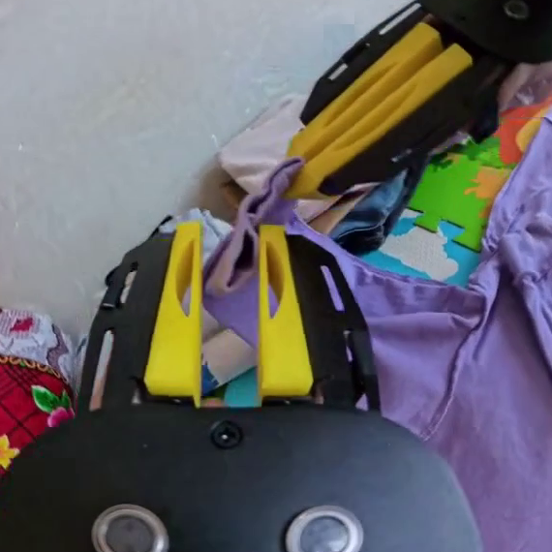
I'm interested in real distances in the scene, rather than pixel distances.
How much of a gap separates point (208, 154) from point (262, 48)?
0.376 m

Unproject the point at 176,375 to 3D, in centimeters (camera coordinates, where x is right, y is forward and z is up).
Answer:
(-2.4, 6.6, -2.6)

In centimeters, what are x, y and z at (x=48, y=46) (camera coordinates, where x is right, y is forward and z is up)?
(-56.6, 35.6, 56.0)

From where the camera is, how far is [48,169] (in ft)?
1.713

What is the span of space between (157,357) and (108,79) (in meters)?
0.775

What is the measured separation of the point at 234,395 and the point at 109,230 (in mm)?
572

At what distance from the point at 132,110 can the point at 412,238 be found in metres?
0.745

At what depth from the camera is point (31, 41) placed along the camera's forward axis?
321mm

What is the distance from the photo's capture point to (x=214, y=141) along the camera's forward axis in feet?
2.338

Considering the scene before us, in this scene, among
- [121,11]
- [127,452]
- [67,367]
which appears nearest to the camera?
[127,452]

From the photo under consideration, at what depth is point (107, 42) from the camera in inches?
17.04

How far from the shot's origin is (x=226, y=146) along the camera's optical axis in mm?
671

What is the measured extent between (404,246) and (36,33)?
1.024m

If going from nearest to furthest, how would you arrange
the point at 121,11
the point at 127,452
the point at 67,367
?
the point at 127,452, the point at 121,11, the point at 67,367

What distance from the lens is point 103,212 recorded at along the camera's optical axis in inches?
25.71

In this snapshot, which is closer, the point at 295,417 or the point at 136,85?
the point at 295,417

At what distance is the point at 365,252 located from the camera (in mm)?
540

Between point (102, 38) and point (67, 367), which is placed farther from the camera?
point (67, 367)

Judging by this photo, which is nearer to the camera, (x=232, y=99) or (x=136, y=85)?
(x=136, y=85)

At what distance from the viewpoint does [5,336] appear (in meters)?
0.491

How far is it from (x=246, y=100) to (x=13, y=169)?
72.0 centimetres

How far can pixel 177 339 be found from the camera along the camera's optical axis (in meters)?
0.073

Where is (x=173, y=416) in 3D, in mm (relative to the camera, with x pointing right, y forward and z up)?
(-21, 53, -31)
